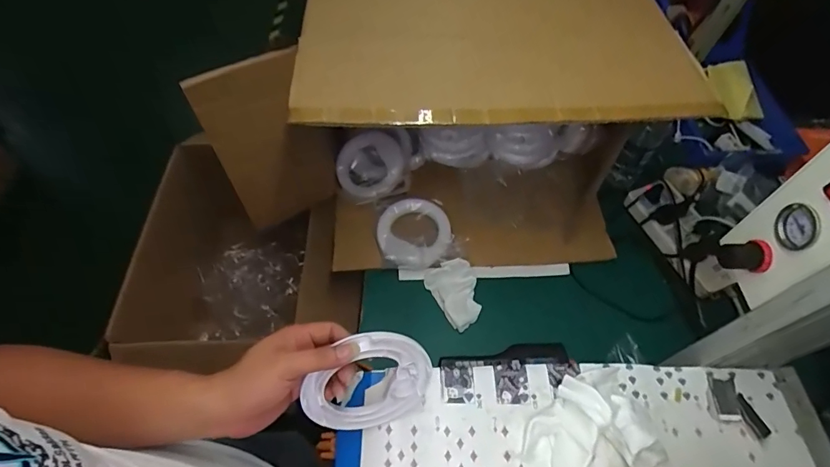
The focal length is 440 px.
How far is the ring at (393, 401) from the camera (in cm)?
46.6
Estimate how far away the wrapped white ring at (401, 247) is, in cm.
79.4
